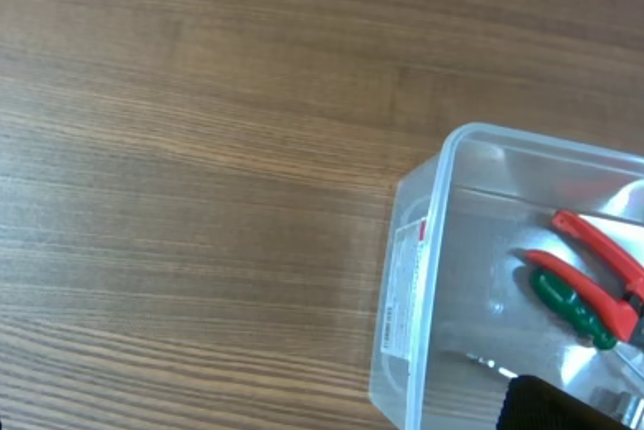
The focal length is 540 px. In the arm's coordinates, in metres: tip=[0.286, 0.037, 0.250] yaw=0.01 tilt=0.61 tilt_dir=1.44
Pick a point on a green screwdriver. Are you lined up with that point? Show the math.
Green screwdriver: at (557, 294)
Going straight down, the gripper lands at: (210, 321)
Offset right in the picture ≈ 0.240 m
Offset up in the picture ≈ 0.021 m
Picture right, in the arm's axes = (cos(yaw), sin(yaw)) = (cos(0.01), sin(0.01)) = (1.000, 0.010)
Picture up, in the arm's axes = (-sin(yaw), cos(yaw)) = (-0.010, 1.000)
Move = offset right × picture right + offset up × picture up = 0.240 × (1.000, 0.010) + 0.021 × (-0.010, 1.000) = (0.240, 0.023) m
Target = tip + move = (0.286, 0.037) + (0.240, 0.023) = (0.526, 0.060) m
Distance to move = √(0.240² + 0.023²) = 0.241 m
Lined up (within 0.02 m)? 0.241 ≥ 0.02, so no
